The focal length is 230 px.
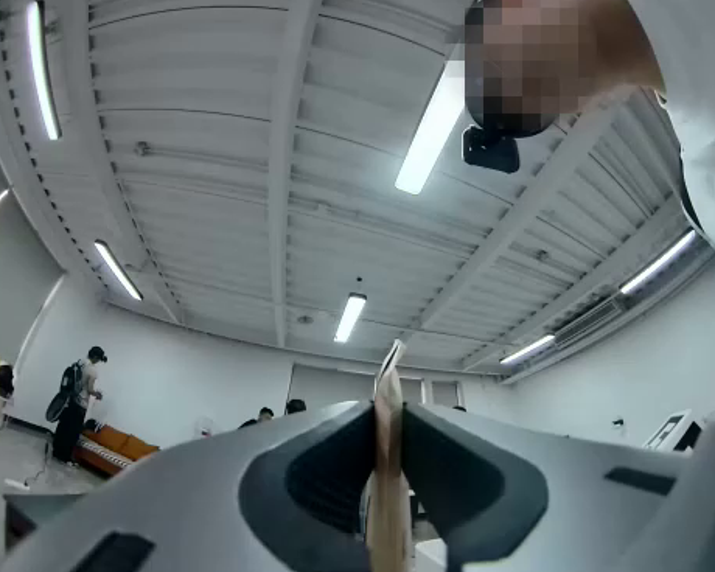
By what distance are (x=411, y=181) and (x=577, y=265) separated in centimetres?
240.2

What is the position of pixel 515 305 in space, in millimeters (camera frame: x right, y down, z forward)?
(2180, 264, 2815)

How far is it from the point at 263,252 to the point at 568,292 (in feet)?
12.593

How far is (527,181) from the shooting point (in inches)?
58.39

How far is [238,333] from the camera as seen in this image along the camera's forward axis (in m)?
3.763

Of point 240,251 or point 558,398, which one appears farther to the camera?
point 558,398

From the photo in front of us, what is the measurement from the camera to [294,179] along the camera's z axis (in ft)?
5.701

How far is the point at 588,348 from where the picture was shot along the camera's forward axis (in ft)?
9.891

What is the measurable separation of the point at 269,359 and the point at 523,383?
536.0cm

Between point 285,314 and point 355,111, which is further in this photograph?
point 285,314

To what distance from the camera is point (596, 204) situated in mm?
1455

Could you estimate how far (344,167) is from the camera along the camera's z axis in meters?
1.625

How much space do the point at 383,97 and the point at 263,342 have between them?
375.8cm

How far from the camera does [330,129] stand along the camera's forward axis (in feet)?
4.653

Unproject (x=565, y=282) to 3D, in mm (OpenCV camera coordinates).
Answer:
(2649, -69, 2342)

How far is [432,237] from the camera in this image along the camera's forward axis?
206.8cm

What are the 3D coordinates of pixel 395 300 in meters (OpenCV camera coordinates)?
(0.476, 0.185, 2.908)

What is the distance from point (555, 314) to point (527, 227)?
1.717 meters

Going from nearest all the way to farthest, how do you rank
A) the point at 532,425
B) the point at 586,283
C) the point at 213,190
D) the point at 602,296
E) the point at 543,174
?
the point at 543,174 < the point at 213,190 < the point at 586,283 < the point at 602,296 < the point at 532,425

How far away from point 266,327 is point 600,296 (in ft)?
17.324

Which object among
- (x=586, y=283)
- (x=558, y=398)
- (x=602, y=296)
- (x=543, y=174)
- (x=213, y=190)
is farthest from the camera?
(x=558, y=398)

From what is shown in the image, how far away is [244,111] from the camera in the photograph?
4.340ft
